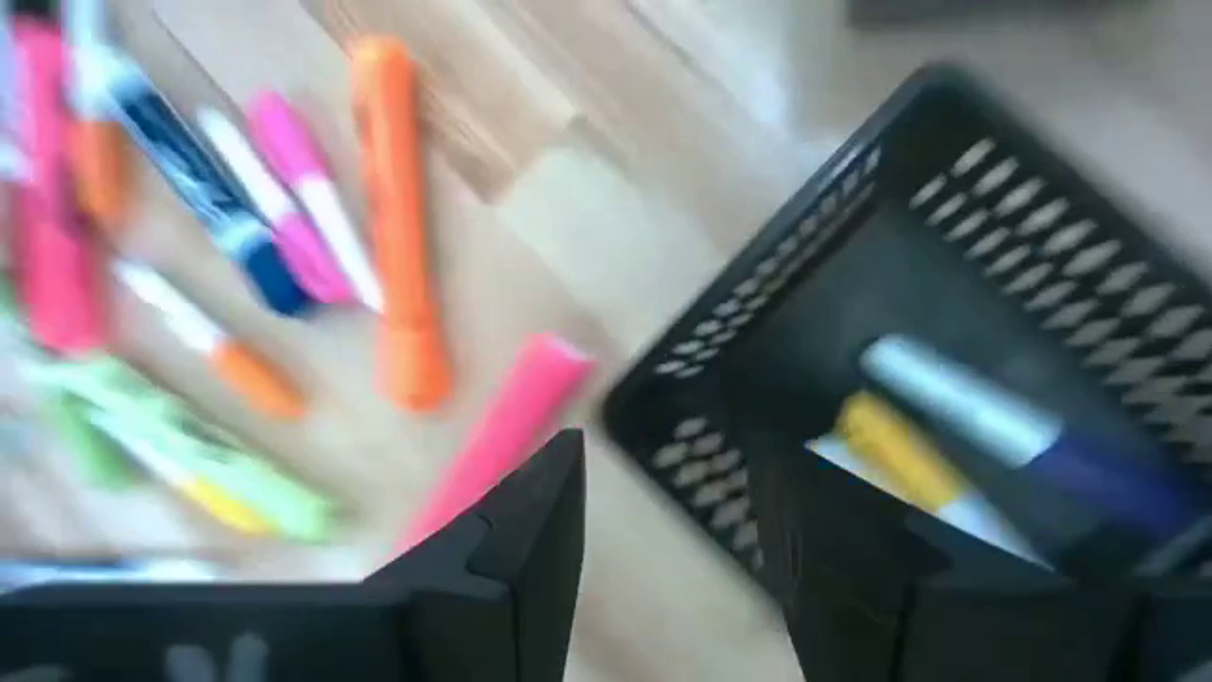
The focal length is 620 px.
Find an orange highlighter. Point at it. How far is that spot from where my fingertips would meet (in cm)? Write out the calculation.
Where the fingertips would meet: at (668, 449), depth ≈ 10.9 cm
Orange highlighter: at (385, 72), depth ≈ 20.0 cm
Forward = object depth - fingertip depth = 20.0 - 10.9 = 9.1 cm
Right of the fingertips ≈ -8.3 cm
Down from the fingertips ≈ -10.7 cm
Distance = √(forward² + right² + down²) = √(9.1² + (-8.3)² + (-10.7)²) = 16.3 cm
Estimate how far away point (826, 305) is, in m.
0.182
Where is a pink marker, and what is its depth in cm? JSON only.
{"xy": [288, 148], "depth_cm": 21.2}
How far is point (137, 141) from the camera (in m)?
0.238
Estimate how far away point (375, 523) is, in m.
0.220
